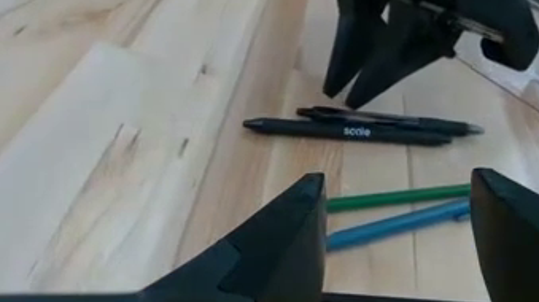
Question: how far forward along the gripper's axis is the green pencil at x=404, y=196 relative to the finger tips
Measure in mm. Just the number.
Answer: 180

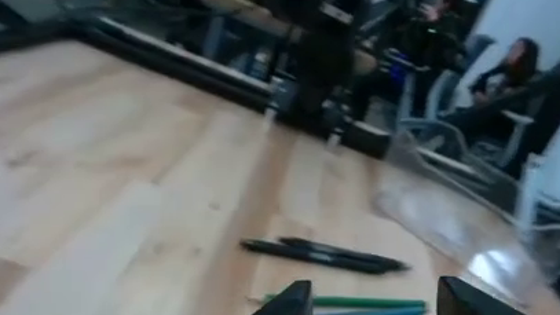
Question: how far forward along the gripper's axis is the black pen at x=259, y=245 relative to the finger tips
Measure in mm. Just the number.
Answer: 263

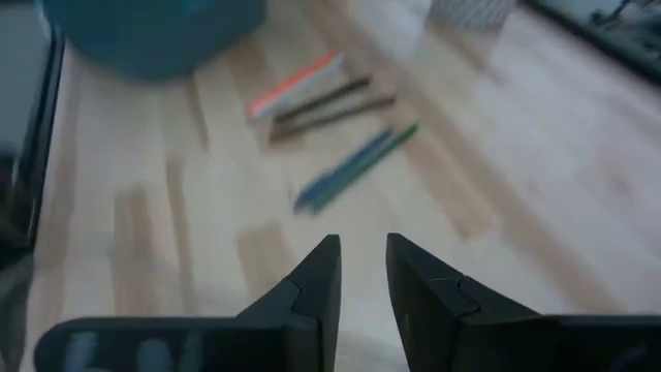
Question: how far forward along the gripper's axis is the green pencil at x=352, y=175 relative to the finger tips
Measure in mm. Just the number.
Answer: 207

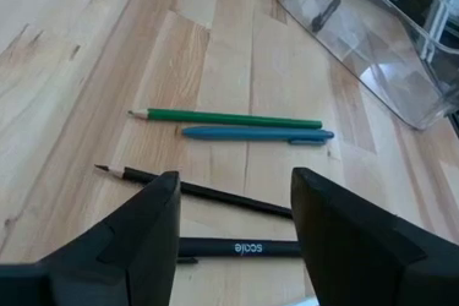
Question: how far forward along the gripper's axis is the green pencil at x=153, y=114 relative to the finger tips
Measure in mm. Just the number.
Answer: 155

